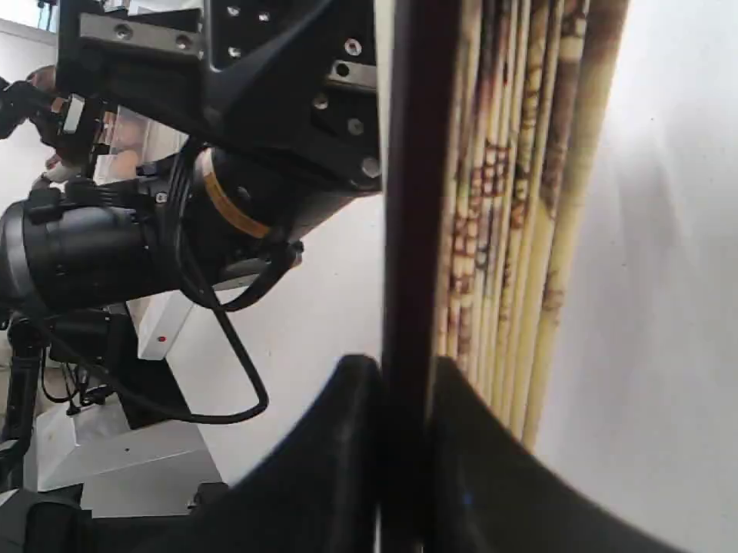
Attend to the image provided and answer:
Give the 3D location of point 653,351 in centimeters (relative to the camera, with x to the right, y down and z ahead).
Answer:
(10.0, 2.6, 24.5)

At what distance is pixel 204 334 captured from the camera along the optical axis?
78.1 cm

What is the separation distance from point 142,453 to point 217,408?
2.348 ft

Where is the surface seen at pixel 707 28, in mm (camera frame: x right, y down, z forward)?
(117, -86, 236)

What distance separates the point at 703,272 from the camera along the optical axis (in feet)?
0.75

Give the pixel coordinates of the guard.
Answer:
(411,193)

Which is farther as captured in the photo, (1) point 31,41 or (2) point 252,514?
(1) point 31,41

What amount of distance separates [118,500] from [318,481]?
139.6cm

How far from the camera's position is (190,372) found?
81.2 centimetres

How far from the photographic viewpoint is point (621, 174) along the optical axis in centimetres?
26.5

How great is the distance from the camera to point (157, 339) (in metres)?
0.90

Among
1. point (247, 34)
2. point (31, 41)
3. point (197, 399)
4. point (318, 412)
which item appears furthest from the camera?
point (31, 41)

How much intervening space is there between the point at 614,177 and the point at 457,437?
20.9 cm

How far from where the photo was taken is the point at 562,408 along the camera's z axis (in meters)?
0.28

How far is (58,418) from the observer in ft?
4.44

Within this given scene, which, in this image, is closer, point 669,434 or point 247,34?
point 247,34

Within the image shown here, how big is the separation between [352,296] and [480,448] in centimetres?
38.2

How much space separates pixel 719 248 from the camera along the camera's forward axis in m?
0.23
